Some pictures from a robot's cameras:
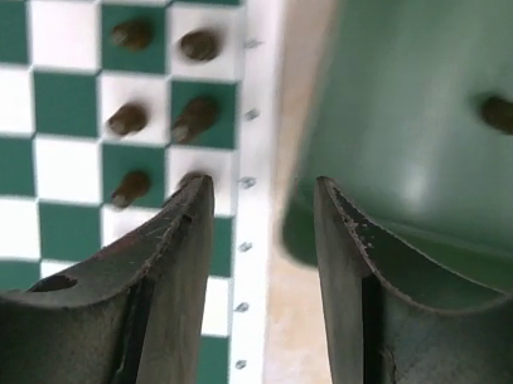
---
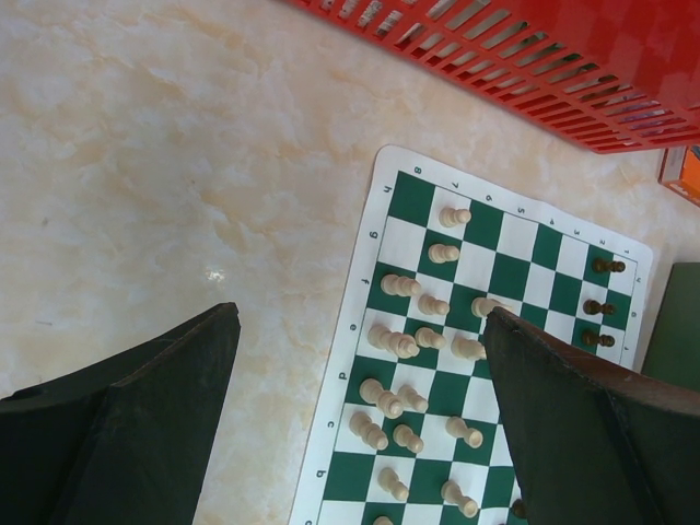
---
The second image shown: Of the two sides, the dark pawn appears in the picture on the right.
